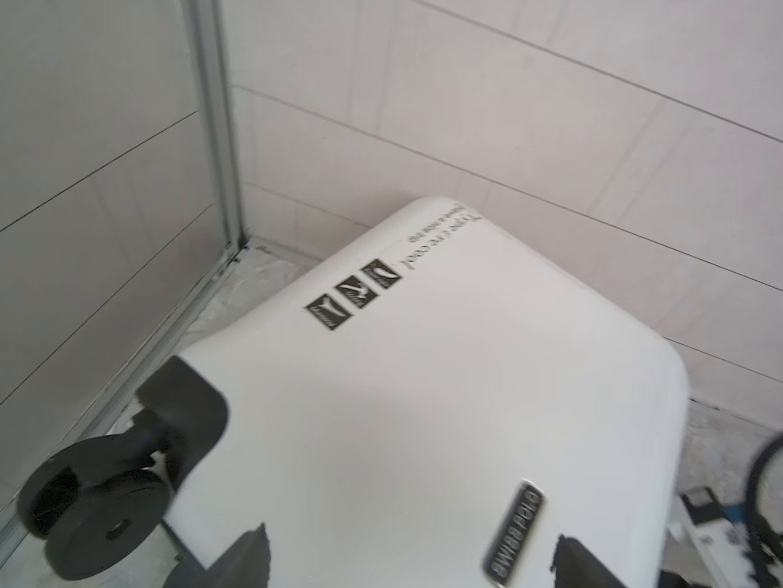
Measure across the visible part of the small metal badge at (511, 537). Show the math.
Physical span: about 5.5 cm
Edge pixels: (491, 582), (535, 487)
Span in pixels = sqrt((535 - 491)^2 + (582 - 487)^2) = 105 px
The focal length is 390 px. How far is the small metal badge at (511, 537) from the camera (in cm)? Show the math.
Depth = focal length * physical span / span in pixels = 390 * 5.5 / 105 = 20.4 cm
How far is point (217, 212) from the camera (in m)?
0.545
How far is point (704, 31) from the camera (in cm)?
33.7
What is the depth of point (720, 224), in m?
0.448
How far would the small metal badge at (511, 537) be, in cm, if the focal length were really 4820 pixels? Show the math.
Depth = focal length * physical span / span in pixels = 4820 * 5.5 / 105 = 252.5 cm
